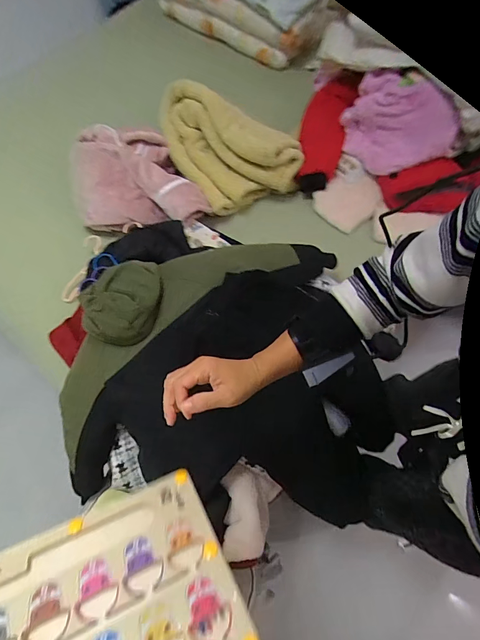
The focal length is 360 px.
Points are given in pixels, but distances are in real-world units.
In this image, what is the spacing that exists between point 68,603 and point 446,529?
1.682 feet

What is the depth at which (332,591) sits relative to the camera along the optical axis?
117.3cm

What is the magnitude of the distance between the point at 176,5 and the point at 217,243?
119.1cm

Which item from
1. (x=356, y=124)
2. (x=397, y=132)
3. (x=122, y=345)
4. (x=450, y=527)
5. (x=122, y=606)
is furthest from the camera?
(x=356, y=124)

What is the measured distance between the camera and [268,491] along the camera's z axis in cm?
83.2

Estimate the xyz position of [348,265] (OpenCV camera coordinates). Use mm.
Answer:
(316, -158, 1054)

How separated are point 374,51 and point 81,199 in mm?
1064

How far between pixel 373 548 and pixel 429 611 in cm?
21.1

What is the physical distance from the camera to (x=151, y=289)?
81.9 cm

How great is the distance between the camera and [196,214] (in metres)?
1.026

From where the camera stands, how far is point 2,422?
7.250ft

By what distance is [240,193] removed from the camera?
3.586ft

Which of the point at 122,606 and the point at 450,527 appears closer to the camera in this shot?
the point at 122,606

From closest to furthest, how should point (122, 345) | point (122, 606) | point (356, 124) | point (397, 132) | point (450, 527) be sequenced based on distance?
1. point (122, 606)
2. point (450, 527)
3. point (122, 345)
4. point (397, 132)
5. point (356, 124)

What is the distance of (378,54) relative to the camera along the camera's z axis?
1223 millimetres

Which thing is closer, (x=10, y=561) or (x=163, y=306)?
(x=10, y=561)

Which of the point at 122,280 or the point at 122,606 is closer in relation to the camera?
the point at 122,606

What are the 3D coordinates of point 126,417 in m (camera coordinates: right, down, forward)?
(-0.243, 0.210, 0.775)

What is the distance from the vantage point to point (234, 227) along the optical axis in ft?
3.652

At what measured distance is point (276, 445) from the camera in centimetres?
85.7

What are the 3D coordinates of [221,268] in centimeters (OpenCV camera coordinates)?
(-4.7, -12.8, 89.1)

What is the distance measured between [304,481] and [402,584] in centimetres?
68.0

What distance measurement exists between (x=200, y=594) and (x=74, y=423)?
0.497m
